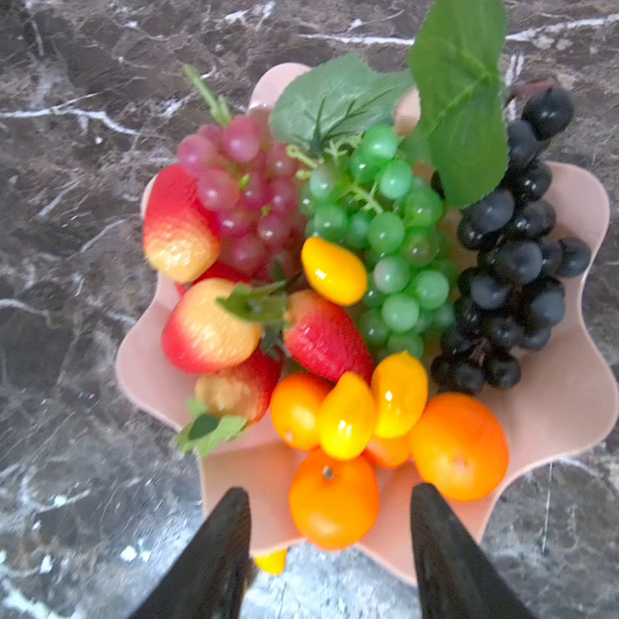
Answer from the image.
Prompt: If I want the fingers aimed exactly at the tangerine, how do I shift them without going forward?
Response: 0.2 centimetres right; 5.7 centimetres down

Prompt: To grab the pink fruit bowl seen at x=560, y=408, do I steer left or right?
Response: right

Prompt: What is the depth gap between the gripper fingertips and the tangerine, along the approach direction only?
Response: 3.9 centimetres

Prompt: Would a 9 centimetres advance of the TCP along its approach vector fall short of the pink fruit bowl?
Response: nope

